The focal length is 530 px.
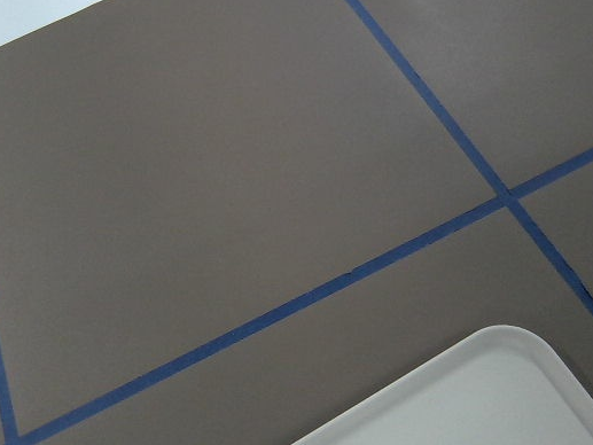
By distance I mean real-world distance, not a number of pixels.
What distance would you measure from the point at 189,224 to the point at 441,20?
0.293m

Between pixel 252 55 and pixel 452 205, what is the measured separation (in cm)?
23.5

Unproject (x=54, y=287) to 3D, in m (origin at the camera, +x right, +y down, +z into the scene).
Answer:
(-0.192, 0.051, 0.423)

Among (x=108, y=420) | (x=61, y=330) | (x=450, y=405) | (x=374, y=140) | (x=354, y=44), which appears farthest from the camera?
(x=354, y=44)

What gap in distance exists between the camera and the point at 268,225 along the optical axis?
42.1cm

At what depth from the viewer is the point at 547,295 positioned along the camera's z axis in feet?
1.204

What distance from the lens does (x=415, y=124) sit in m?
0.444

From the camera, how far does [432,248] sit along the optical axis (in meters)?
0.394

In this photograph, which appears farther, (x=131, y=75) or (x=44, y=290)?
(x=131, y=75)

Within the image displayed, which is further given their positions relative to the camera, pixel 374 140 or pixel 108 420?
pixel 374 140

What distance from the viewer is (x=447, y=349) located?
13.92 inches

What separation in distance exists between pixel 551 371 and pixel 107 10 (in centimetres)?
52.4

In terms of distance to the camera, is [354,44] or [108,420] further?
[354,44]

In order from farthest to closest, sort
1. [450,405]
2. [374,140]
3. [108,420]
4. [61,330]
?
1. [374,140]
2. [61,330]
3. [108,420]
4. [450,405]

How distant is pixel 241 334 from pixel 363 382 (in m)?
0.094

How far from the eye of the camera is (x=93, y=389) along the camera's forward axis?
383 millimetres

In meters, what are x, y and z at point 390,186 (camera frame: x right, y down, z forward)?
(0.074, -0.029, 0.421)

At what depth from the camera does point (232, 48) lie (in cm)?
50.9

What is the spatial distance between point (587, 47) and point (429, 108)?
146mm

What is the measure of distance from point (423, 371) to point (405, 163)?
16.5 cm

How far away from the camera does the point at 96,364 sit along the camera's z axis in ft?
1.280

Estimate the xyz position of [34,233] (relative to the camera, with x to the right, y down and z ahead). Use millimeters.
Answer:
(-219, 9, 448)

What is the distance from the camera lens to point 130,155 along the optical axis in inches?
18.52
